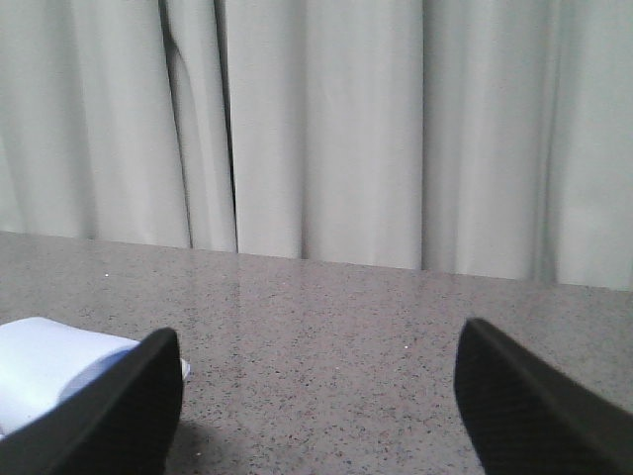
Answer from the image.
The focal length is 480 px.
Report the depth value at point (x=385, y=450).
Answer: Maybe 0.330 m.
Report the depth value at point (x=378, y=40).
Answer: Maybe 0.588 m.
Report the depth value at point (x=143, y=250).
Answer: Maybe 0.713 m.
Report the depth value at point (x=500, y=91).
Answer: Maybe 0.575 m.
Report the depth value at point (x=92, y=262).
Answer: Maybe 0.661 m.
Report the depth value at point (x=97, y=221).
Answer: Maybe 0.776 m.
